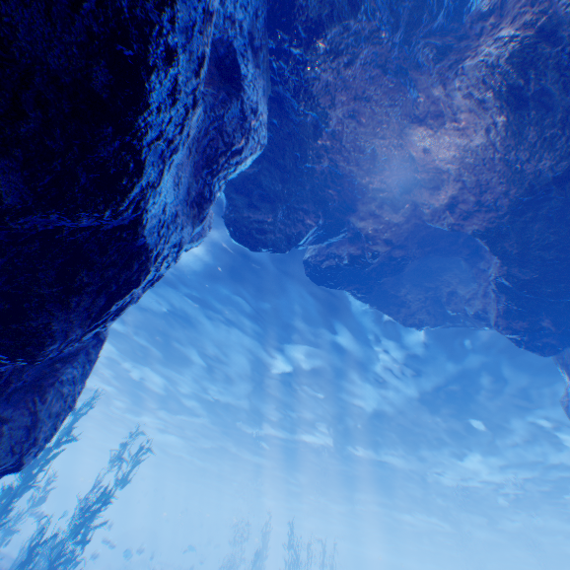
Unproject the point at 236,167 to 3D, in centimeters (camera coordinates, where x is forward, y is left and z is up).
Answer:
(462, 71, 173)

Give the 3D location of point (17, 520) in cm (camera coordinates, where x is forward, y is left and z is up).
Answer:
(1364, 1106, -973)

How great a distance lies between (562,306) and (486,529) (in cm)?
3563

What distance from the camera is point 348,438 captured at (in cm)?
2200

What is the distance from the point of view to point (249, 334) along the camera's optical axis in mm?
15574

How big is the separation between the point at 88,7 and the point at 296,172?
529 centimetres

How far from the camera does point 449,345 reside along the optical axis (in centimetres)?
1238

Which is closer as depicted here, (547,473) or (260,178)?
(260,178)

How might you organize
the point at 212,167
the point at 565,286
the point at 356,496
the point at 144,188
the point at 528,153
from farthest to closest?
the point at 356,496, the point at 565,286, the point at 528,153, the point at 212,167, the point at 144,188

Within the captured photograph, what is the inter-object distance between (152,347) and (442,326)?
16154 mm

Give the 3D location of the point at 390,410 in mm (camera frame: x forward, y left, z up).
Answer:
(17566, -5909, -7034)

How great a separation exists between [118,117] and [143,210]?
0.80m

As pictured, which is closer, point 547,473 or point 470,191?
point 470,191

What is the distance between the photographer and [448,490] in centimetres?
2472

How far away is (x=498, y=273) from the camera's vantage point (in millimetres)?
6304

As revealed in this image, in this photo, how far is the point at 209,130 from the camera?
12.3ft

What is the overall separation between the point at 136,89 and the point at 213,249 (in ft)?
33.4

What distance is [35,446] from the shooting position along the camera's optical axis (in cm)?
364

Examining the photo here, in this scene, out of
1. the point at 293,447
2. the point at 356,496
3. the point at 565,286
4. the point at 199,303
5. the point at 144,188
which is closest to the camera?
the point at 144,188

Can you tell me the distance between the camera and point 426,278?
379 inches

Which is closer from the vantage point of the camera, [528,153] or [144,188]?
[144,188]

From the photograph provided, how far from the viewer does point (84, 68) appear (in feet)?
5.42

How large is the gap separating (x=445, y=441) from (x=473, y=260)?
50.1 feet
